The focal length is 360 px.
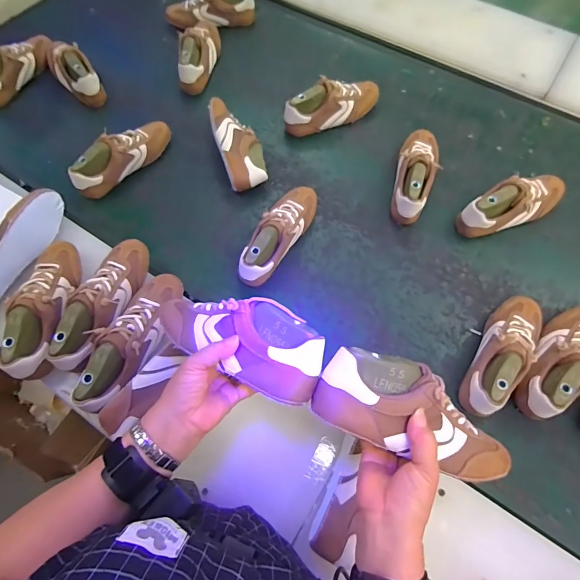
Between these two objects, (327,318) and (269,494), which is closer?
(269,494)

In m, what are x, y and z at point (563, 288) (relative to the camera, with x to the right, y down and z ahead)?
(0.526, -0.004, 0.714)

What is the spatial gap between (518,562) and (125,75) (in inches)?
48.31

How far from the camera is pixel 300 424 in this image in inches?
22.60

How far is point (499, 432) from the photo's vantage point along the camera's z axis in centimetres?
60.3

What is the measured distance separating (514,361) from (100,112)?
1.047 m

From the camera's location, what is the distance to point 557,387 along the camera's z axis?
0.561m

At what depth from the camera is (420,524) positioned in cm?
32.7

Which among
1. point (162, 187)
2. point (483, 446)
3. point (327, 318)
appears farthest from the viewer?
point (162, 187)

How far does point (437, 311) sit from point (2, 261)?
0.771 m

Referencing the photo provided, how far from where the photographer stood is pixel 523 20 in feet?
3.109

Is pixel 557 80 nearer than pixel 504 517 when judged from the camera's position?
No

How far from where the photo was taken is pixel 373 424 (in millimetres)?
359

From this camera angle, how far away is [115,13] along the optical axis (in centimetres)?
105.0

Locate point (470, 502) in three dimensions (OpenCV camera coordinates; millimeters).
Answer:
(250, 296, 511)

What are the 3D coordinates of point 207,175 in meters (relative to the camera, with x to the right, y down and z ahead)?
(-0.184, -0.252, 0.801)

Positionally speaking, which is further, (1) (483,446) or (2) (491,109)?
(2) (491,109)

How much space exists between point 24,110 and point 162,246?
53.2 centimetres

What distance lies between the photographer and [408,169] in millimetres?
730

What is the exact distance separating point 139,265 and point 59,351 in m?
0.182

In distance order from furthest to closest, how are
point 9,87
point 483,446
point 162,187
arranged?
point 9,87, point 162,187, point 483,446

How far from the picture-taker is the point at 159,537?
26.0cm

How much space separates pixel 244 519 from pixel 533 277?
0.677 meters
